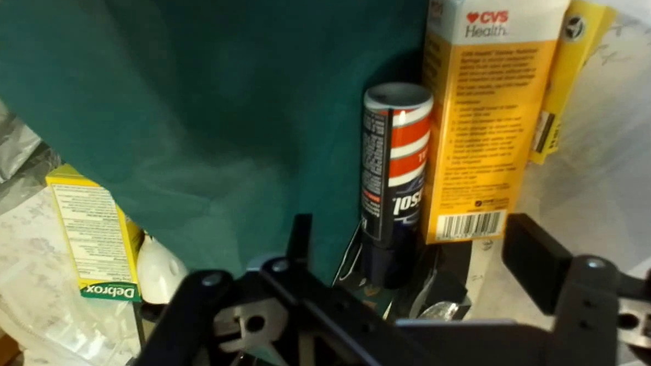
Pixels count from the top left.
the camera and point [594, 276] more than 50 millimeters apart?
yep
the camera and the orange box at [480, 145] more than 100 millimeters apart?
yep
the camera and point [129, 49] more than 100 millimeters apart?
yep
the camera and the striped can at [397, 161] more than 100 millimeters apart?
yep
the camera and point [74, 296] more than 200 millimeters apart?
yep
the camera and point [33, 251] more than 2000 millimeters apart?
nope
